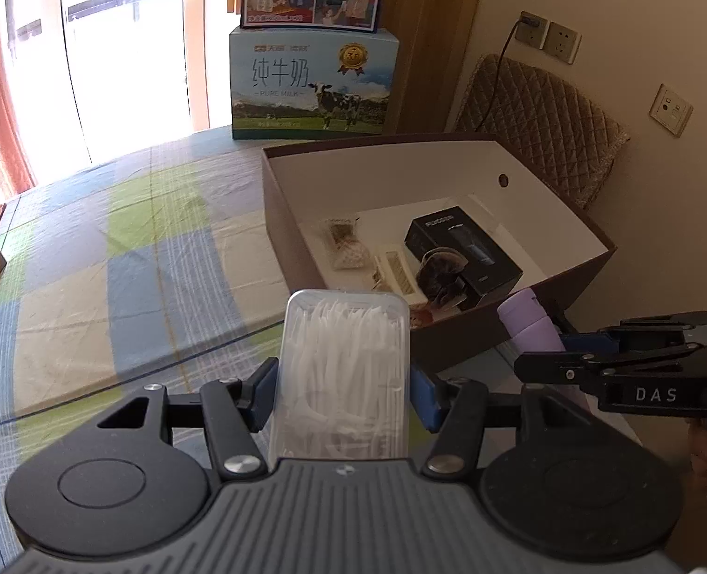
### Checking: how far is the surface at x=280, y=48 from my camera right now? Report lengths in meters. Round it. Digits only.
0.45

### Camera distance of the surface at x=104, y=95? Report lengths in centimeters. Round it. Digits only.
108

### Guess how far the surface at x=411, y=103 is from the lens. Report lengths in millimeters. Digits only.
834

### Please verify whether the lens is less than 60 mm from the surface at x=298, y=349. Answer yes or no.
No.

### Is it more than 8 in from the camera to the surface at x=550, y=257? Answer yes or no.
Yes.

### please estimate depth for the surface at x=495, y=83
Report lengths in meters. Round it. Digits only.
0.67

